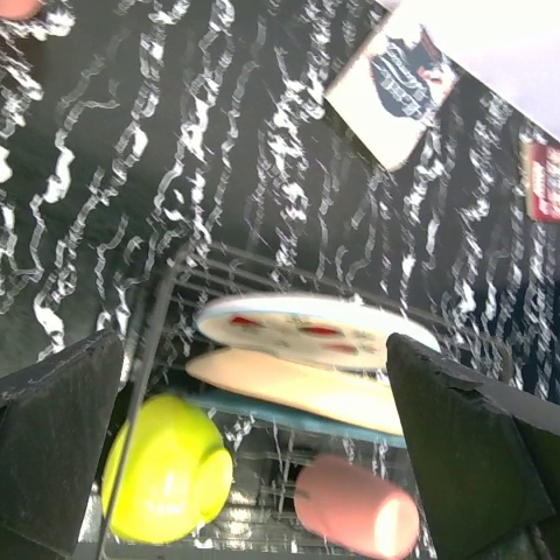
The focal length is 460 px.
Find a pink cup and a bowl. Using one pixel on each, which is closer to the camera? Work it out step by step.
Pink cup: at (344, 504), depth ≈ 40.5 cm
Bowl: at (175, 483), depth ≈ 31.4 cm
Compare the depths: 31.4 < 40.5
Answer: bowl
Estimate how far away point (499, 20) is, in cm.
61.3
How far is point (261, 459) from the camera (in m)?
0.474
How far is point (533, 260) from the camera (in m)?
0.743
